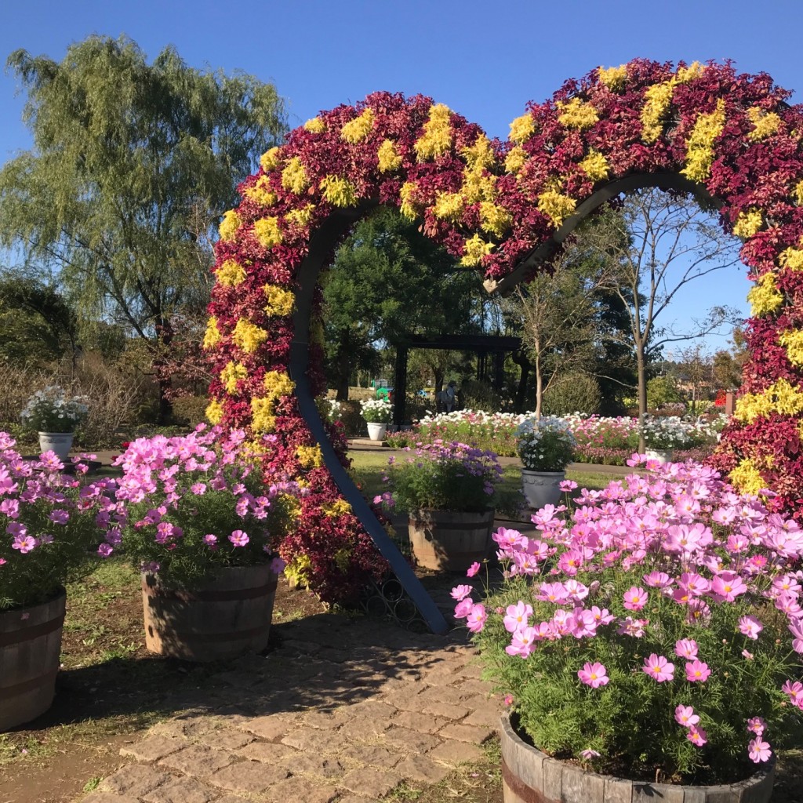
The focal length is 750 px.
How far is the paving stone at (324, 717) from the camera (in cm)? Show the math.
Edge pixels: (304, 721), (350, 717)
Real size ≈ 20.3 cm
Size in the image = √((350 − 304)² + (721 − 717)²) = 46 px
Distance = focal length × real size / size in the image = 750 × 20.3 / 46 = 331.0 cm
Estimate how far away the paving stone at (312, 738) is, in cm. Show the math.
Edge pixels: (284, 736), (340, 746)
Real size ≈ 23.4 cm
Size in the image = √((340 − 284)² + (746 − 736)²) = 57 px
Distance = focal length × real size / size in the image = 750 × 23.4 / 57 = 307.9 cm
